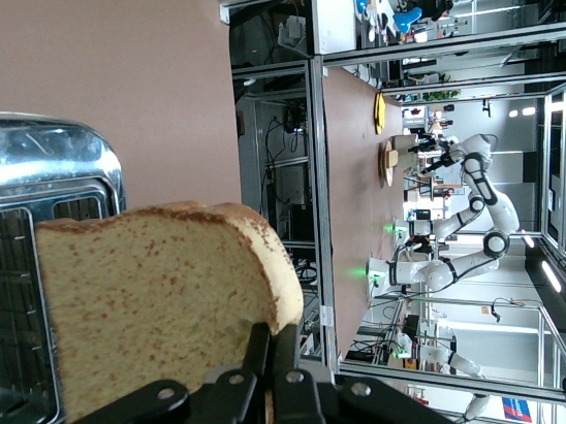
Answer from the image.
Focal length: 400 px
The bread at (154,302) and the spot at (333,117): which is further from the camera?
spot at (333,117)
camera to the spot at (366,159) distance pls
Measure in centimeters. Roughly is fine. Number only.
207
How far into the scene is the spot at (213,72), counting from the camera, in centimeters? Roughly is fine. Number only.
75
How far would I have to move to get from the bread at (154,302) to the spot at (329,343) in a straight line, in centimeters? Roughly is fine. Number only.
146
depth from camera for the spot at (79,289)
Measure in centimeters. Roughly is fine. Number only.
20
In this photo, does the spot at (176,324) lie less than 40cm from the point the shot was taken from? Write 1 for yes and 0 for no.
1
